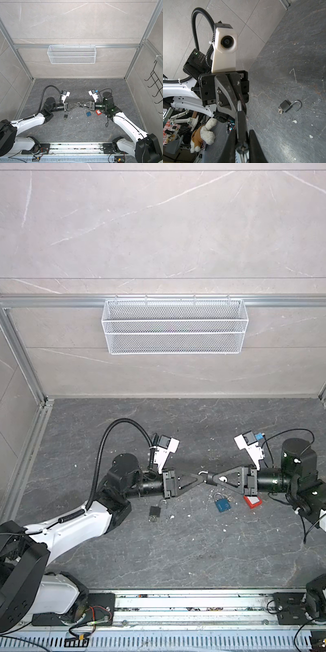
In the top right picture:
The small black padlock at x=285, y=105 is positioned to the gripper's right.
The along-axis distance from the fingertips to the small black padlock at x=285, y=105 works out to 18.6 cm.
